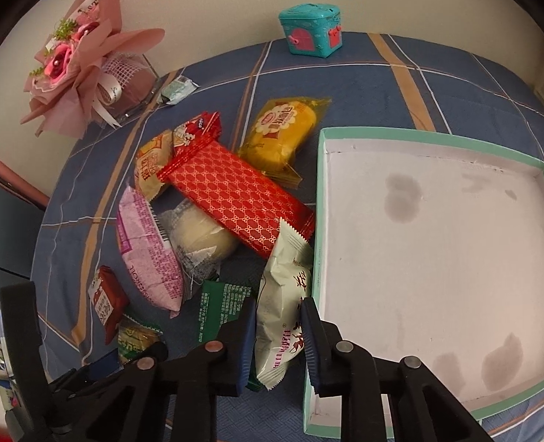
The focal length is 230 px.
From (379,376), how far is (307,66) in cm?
35.7

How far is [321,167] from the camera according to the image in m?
0.165

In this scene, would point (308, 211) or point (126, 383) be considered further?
point (308, 211)

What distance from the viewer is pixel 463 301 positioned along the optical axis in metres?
0.119

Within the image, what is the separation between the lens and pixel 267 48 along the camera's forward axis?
33.7cm

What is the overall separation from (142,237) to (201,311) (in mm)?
68

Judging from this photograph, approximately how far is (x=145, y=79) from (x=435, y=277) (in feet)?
1.852

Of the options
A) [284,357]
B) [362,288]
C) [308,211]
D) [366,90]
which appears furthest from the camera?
[366,90]

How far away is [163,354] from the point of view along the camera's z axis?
16.0cm

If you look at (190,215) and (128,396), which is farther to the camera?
(190,215)

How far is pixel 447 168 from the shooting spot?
0.535ft

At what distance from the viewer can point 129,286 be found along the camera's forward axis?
0.678ft

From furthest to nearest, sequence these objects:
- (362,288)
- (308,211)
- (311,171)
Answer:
(311,171)
(308,211)
(362,288)

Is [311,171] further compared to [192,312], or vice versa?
[311,171]

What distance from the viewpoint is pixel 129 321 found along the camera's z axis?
180 mm

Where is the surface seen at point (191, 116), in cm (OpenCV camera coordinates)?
(-11.6, -15.3, 29.0)

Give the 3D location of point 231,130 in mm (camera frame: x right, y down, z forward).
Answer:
(-47, -108, 250)

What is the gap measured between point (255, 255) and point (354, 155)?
12.5 centimetres

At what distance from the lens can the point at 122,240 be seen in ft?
0.453

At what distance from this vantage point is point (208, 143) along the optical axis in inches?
6.79

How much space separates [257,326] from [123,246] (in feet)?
0.363

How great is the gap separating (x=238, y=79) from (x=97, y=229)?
1.006ft

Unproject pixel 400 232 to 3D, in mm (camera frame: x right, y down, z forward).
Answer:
(98, 7, 155)
